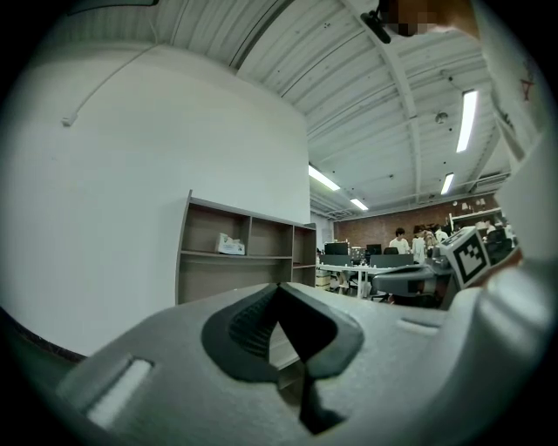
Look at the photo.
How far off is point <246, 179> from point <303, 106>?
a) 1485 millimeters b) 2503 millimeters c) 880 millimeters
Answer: a) 1485 millimeters
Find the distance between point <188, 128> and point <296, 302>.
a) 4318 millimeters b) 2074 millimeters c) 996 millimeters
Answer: c) 996 millimeters
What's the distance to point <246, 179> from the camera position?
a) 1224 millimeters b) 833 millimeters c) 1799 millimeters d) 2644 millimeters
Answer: b) 833 millimeters
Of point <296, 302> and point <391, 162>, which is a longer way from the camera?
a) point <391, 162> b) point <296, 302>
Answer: a) point <391, 162>
